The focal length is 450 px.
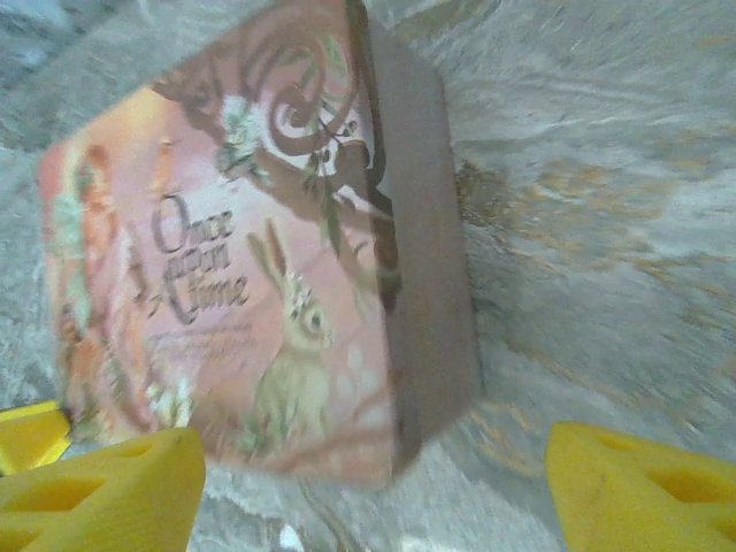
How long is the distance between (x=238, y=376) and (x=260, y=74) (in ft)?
0.391

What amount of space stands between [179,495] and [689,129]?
201 mm

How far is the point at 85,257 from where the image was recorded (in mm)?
249

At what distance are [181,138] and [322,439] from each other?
142mm

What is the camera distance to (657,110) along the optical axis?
0.172 metres

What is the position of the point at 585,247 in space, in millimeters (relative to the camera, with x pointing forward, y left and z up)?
(188, -91, 12)

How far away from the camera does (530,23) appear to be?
0.644 feet

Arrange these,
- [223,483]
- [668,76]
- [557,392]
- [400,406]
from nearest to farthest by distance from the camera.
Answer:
1. [400,406]
2. [668,76]
3. [557,392]
4. [223,483]

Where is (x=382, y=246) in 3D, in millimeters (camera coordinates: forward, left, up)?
(147, -4, 9)

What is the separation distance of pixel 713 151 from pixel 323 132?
142 mm

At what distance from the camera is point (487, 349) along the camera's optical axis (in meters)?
0.213

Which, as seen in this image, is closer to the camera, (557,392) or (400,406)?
(400,406)

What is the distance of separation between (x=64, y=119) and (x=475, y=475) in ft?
1.595

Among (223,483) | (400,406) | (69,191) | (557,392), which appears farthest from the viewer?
(223,483)

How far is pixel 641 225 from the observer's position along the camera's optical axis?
0.579ft

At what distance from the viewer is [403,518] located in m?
0.241

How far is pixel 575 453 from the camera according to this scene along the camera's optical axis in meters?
0.079

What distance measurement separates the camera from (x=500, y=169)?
8.13 inches

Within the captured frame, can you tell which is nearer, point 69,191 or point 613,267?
point 613,267

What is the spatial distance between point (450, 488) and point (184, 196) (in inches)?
7.47

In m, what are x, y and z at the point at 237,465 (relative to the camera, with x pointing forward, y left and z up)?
(0.185, 0.055, -0.079)

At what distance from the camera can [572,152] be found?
0.622 feet
